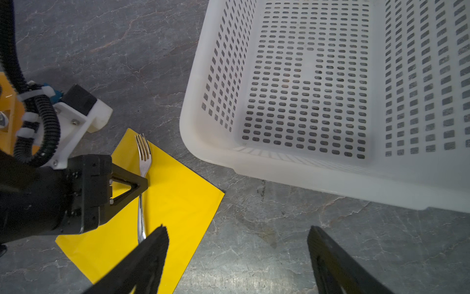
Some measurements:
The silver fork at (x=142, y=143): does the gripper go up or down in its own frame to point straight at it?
Down
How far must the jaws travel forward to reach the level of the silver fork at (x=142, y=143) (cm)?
About 18.4cm
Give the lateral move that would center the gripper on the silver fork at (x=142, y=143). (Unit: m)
Left by 0.155m
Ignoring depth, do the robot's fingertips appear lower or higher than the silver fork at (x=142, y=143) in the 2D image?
Lower
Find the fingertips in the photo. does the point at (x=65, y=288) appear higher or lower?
Lower
